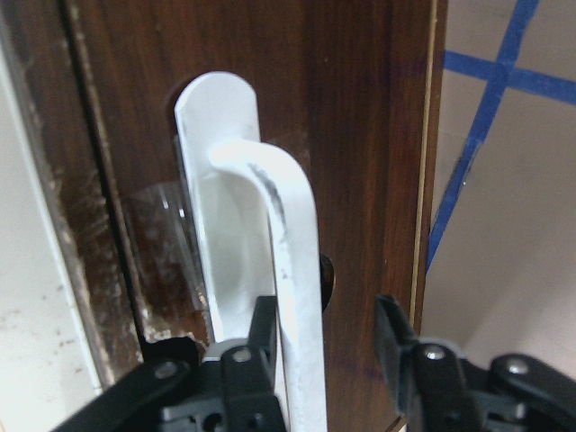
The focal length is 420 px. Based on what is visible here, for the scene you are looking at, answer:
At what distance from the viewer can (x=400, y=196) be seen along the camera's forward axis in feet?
0.77

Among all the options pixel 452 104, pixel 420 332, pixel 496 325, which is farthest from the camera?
pixel 420 332

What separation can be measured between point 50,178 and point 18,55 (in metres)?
0.03

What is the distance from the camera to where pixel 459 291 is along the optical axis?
0.27 m

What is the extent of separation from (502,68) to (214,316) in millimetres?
183

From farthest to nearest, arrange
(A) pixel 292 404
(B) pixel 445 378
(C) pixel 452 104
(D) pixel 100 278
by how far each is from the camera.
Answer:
(C) pixel 452 104 → (A) pixel 292 404 → (D) pixel 100 278 → (B) pixel 445 378

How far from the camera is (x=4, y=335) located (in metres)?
0.11

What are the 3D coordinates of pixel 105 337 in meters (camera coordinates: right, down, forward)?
(-0.057, 0.037, 0.126)

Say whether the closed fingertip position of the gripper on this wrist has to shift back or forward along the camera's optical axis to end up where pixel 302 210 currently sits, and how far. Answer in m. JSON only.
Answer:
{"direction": "back", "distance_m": 0.041}

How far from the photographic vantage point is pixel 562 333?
0.23 meters

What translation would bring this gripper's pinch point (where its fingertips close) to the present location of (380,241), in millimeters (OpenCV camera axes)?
(36, -24, 73)

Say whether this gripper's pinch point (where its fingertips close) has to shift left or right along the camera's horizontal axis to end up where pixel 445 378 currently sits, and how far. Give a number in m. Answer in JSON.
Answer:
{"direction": "right", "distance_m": 0.022}

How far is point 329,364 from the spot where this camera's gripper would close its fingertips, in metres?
0.08

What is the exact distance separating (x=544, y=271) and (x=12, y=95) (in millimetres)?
248

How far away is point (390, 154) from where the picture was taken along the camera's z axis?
21.7 cm

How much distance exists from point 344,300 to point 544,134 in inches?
5.12

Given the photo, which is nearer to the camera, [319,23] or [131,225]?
[131,225]

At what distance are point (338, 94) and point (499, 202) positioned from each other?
0.12 metres

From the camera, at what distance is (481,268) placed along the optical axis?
25.5 centimetres

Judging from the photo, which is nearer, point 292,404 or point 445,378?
point 445,378

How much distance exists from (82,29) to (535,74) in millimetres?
197

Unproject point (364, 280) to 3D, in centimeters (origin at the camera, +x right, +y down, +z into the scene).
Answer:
(3.8, 3.6, 23.1)

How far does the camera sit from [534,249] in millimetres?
229

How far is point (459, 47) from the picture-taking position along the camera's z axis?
22.3 centimetres

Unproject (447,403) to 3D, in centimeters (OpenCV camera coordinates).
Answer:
(2.9, 3.6, 8.1)

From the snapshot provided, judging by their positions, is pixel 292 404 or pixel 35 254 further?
pixel 292 404

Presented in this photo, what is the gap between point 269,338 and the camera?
121mm
